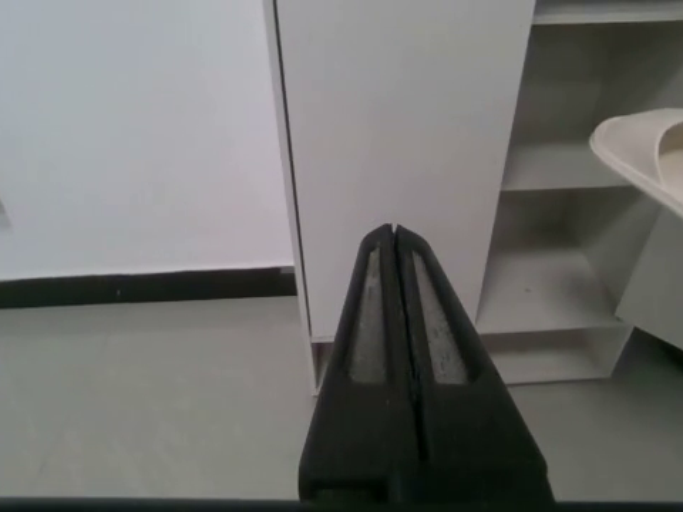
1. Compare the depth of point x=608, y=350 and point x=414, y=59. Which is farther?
point x=608, y=350
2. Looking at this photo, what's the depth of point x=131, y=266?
Point x=131, y=266 sits about 73.0 centimetres away.
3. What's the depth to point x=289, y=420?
The camera is 60.8 centimetres from point x=289, y=420.
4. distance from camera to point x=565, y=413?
That's 61.8 centimetres.
